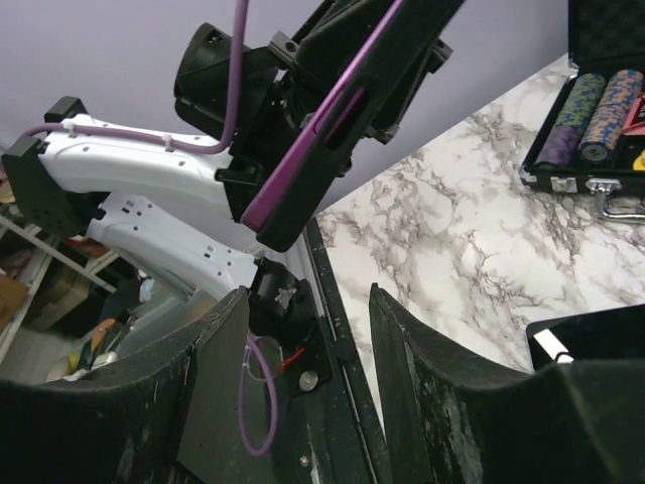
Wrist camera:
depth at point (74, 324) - 2.58m
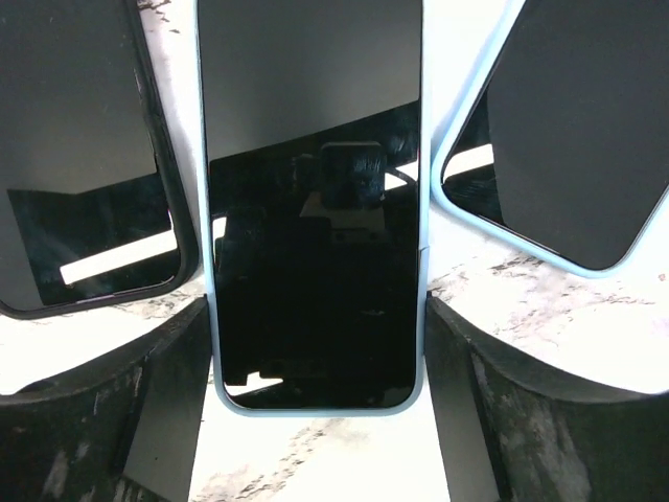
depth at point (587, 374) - 0.16m
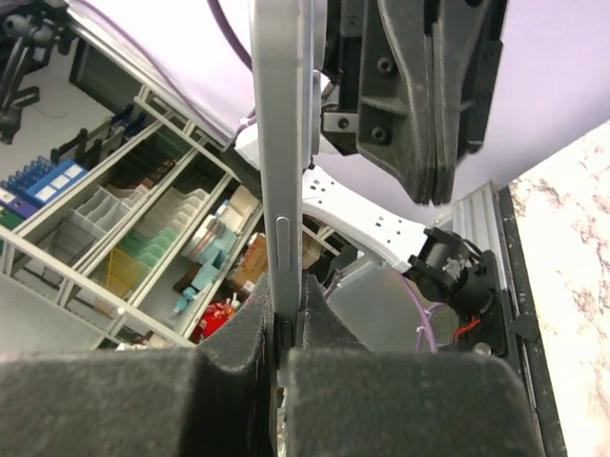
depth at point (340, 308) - 0.95m
